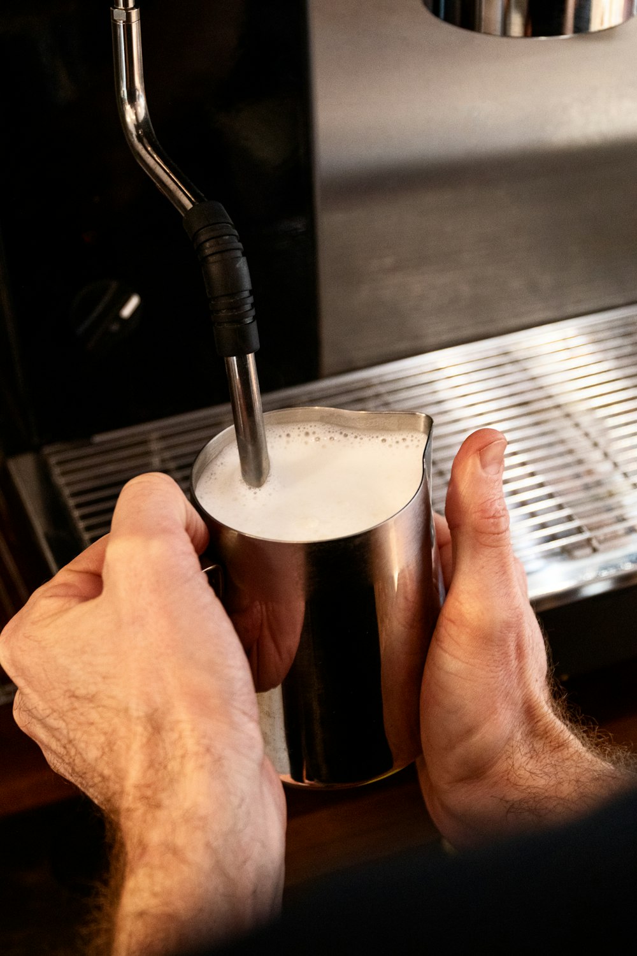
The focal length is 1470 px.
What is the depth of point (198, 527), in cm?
53.2
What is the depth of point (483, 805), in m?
0.610
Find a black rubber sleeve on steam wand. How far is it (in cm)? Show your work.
Position in the image: (223, 278)
Opposite edges: (204, 204), (243, 355)
Span in pixels = √((243 - 204)² + (355 - 204)²) = 156 px
Actual span ≈ 5.8 cm
Depth = focal length · actual span / span in pixels = 1470 · 5.8 / 156 = 54.7 cm
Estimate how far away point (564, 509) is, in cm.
71.6
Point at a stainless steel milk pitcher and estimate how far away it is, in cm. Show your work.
Position in the image: (334, 623)
Opposite edges: (331, 408), (340, 784)
Span in pixels = √((340 - 331)² + (784 - 408)²) = 376 px
Actual span ≈ 13.8 cm
Depth = focal length · actual span / span in pixels = 1470 · 13.8 / 376 = 54.0 cm
